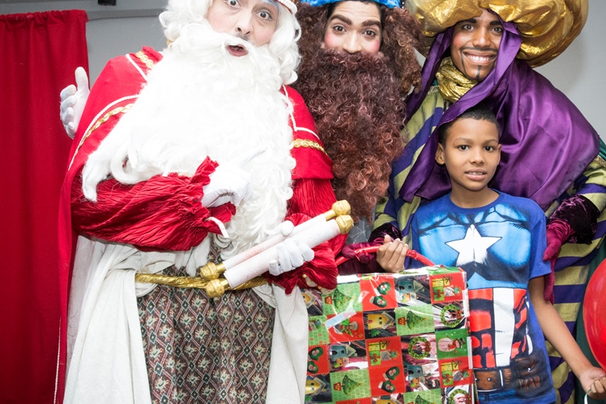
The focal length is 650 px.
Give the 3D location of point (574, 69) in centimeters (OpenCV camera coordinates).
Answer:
(226, -110, 529)

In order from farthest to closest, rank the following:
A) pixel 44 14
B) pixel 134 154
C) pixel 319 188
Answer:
pixel 44 14 > pixel 319 188 > pixel 134 154

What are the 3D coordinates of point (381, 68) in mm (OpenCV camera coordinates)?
(316, -539, 2608)

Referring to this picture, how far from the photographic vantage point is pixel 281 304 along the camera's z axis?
2107 mm

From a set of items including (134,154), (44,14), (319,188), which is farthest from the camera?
(44,14)

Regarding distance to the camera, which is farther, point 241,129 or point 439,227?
point 439,227

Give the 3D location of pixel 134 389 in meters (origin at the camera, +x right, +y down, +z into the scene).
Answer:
(-0.49, 0.54, 1.90)

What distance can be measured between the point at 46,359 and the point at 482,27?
3.33m

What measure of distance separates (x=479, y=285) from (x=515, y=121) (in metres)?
0.77

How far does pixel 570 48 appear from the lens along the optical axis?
533 cm

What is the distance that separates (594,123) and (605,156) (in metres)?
2.69

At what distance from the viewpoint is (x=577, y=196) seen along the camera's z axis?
2685 millimetres

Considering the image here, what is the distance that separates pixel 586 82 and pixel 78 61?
154 inches

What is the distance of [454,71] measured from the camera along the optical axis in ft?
9.08

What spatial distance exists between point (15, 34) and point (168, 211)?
10.2 ft

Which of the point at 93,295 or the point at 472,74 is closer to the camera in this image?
the point at 93,295

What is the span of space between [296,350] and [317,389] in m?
0.16

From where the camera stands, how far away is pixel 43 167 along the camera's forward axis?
169 inches

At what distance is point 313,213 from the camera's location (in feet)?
7.39

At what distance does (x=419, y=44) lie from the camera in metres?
2.77

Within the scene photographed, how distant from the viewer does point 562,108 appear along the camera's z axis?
2.76 metres

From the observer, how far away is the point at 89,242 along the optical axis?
219 cm
